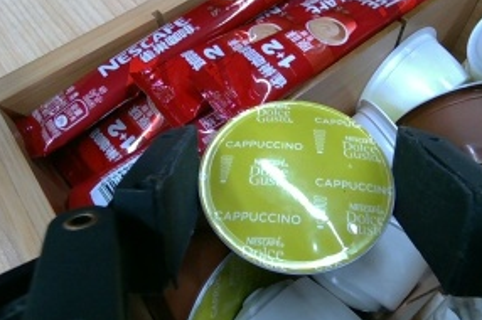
[request] What would you say the width of the lid seen at (297, 191) is?
[reply] 0.05 m
[request] Quick one: depth of the lid seen at (297, 191)?
[reply] 0.08 m
